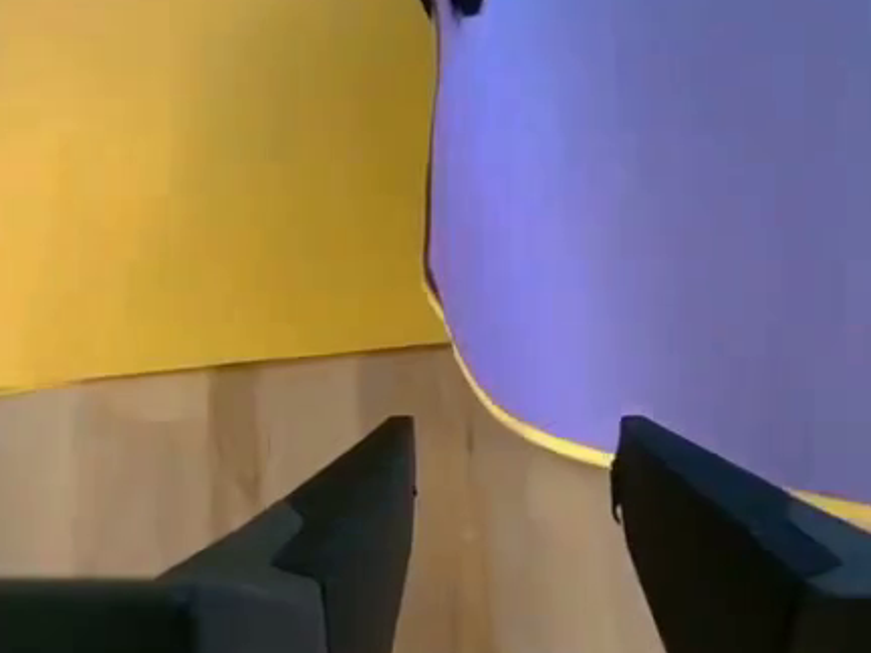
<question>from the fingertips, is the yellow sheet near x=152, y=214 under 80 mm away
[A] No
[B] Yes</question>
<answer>[A] No</answer>
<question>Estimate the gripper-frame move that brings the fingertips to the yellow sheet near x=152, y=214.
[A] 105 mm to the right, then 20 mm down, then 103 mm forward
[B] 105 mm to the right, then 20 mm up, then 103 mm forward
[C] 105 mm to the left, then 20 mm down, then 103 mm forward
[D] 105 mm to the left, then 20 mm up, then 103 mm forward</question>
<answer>[D] 105 mm to the left, then 20 mm up, then 103 mm forward</answer>
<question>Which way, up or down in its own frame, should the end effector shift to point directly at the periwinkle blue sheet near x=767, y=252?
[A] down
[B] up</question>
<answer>[B] up</answer>
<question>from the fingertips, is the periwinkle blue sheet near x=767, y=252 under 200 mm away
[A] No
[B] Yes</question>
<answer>[B] Yes</answer>
